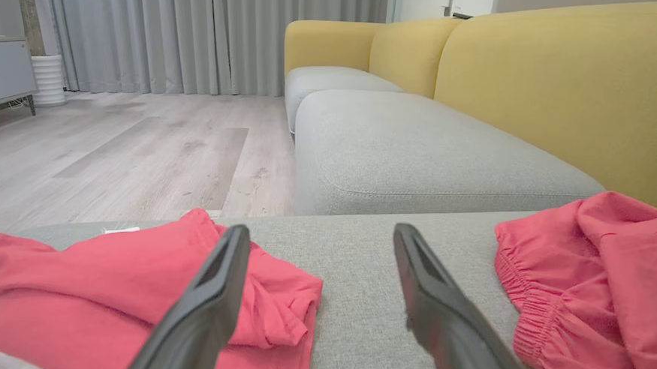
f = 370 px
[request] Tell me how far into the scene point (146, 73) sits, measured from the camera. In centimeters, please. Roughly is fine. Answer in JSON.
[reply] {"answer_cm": 344}
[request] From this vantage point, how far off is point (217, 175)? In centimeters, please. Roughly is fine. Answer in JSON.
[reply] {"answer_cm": 156}
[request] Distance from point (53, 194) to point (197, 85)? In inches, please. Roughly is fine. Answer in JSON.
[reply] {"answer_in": 96}
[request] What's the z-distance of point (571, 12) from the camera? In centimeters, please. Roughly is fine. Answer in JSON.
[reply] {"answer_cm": 96}
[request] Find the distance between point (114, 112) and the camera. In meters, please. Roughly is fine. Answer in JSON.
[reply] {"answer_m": 2.63}
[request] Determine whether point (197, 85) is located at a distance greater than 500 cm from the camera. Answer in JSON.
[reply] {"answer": false}
